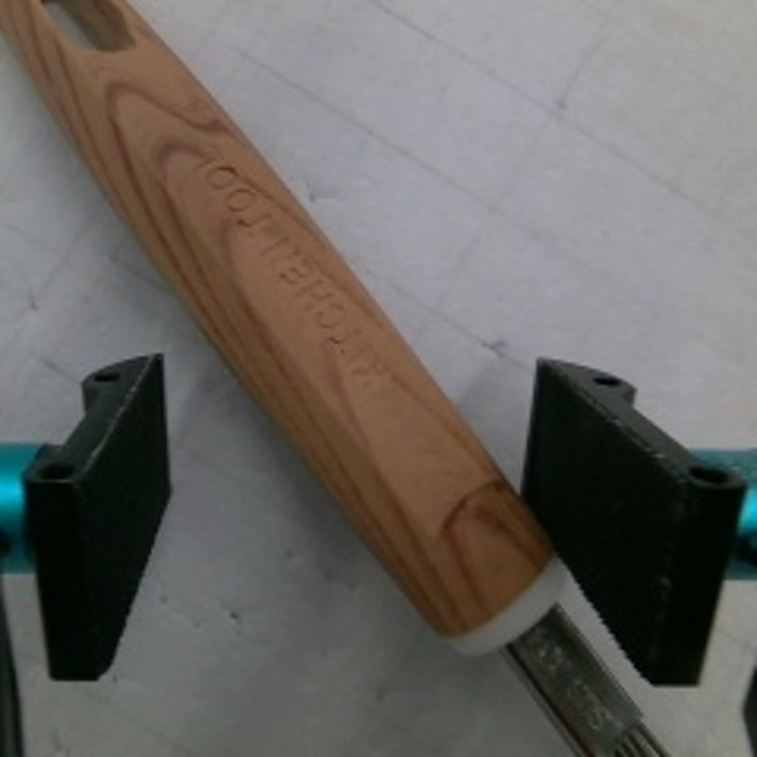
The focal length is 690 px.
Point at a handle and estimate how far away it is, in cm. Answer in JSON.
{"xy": [294, 323], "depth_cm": 8.9}
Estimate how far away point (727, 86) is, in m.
0.114
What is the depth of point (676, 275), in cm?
11.2
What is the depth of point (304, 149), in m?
0.110
